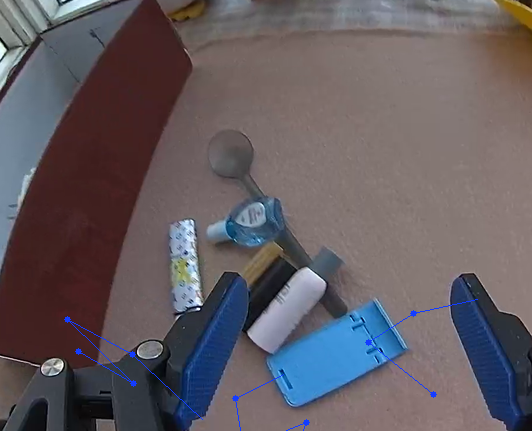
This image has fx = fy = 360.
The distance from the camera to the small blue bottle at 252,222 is 9 in.
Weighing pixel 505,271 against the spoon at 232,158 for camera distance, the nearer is pixel 505,271.
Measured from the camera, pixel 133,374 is 3 in away.
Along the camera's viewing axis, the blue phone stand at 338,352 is 8 in out.
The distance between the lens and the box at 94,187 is 10 in.
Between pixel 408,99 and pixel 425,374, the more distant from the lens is pixel 408,99.
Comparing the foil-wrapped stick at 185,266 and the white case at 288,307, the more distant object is the foil-wrapped stick.
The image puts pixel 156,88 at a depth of 12 in.
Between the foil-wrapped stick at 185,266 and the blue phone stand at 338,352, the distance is 5 in.
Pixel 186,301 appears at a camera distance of 9 in.
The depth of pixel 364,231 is 9 in.
